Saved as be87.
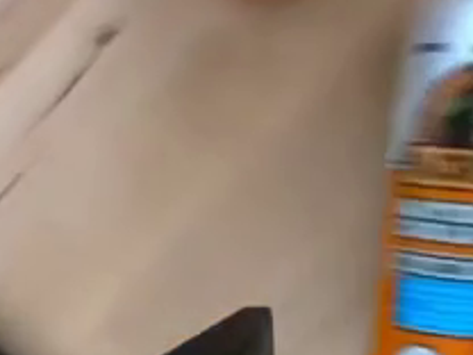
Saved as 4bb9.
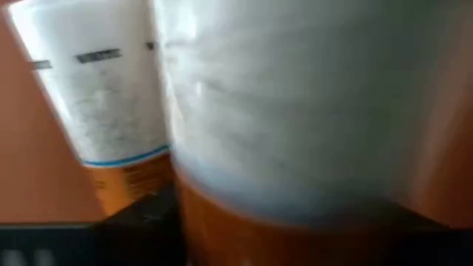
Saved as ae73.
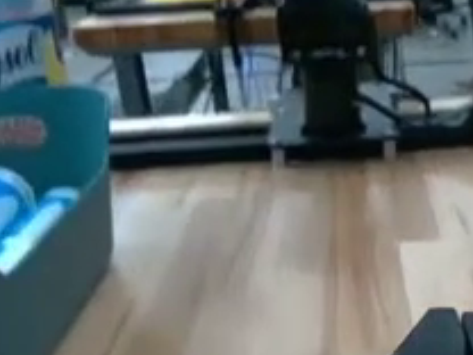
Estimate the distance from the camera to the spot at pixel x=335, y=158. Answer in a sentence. I'd say 71.4 cm.
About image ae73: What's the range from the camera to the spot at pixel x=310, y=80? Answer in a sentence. I'd estimate 70.9 cm.
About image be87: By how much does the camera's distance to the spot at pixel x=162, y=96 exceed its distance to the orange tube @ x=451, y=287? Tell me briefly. Around 6.9 cm, I think.
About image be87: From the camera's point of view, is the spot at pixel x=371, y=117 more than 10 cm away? Yep
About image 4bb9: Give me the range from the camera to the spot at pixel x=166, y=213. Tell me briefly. Somewhere near 6.2 cm.
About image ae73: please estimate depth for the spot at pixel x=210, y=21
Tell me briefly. Maybe 171.6 cm.
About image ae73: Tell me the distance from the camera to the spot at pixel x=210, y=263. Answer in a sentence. The depth is 54.4 cm.
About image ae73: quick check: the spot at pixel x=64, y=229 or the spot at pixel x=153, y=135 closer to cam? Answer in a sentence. I'd say the spot at pixel x=64, y=229.
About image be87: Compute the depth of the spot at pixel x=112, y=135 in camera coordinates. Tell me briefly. Estimated at 29.1 cm.
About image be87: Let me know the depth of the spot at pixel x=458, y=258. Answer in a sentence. I'd estimate 21.7 cm.
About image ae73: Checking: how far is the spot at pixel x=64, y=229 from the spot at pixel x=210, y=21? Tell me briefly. 131.9 cm
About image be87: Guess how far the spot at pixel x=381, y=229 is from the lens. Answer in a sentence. It's about 26.6 cm away.
